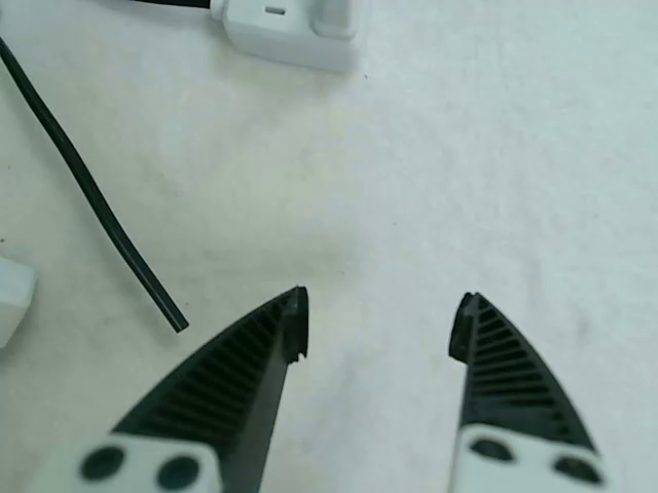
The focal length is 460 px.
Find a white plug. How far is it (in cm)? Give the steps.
Location: (289, 31)
Endpoints: (228, 36), (356, 36)
Size in pixels = 356 - 228 = 128 px
Physical size ≈ 4.9 cm
Depth = focal length * physical size / size in pixels = 460 * 4.9 / 128 = 17.6 cm
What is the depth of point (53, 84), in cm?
17.8
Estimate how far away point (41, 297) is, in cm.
17.3
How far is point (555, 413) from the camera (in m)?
0.088
